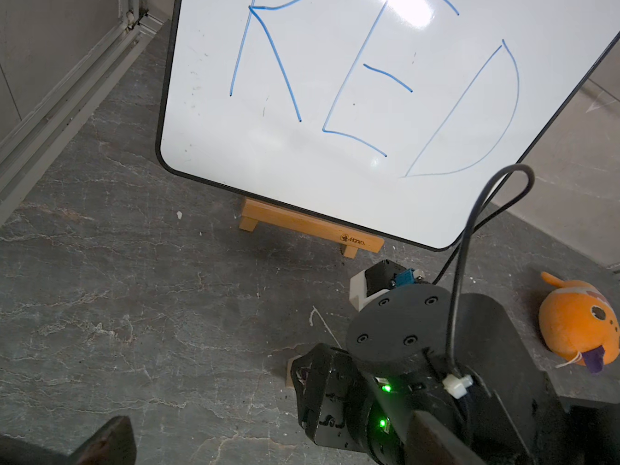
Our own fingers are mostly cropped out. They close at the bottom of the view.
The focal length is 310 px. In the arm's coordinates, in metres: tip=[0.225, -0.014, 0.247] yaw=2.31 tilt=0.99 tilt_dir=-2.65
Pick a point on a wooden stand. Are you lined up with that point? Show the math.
Wooden stand: at (260, 211)
Where the gripper would land, going straight down: (181, 435)
Offset right in the image ≈ 0.055 m
Offset up in the image ≈ 0.215 m
Image right, in the arm's axes = (cos(yaw), sin(yaw)) = (cos(2.31), sin(2.31)) = (-0.674, 0.739)
Image up, in the arm's axes = (-sin(yaw), cos(yaw)) = (-0.739, -0.674)
Move = offset right * image right + offset up * image up = 0.055 * (-0.674, 0.739) + 0.215 * (-0.739, -0.674) = (-0.196, -0.104) m
Target = tip + move = (0.225, -0.014) + (-0.196, -0.104) = (0.029, -0.118) m
Distance to move = sqrt((-0.196)^2 + (-0.104)^2) = 0.222 m
Lined up (within 0.02 m)? 0.222 >= 0.02, so no
